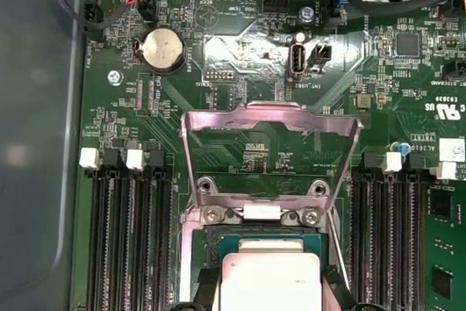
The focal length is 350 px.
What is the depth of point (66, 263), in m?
0.162
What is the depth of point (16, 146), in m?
0.127
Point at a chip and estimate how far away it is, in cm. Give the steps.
Position in the image: (406, 40)
Edge pixels: (396, 44), (419, 44)
Size in pixels = 419 - 396 = 23 px
Real size: about 1.2 cm
Depth = focal length * real size / size in pixels = 350 * 1.2 / 23 = 18.3 cm
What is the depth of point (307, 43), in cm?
17.4
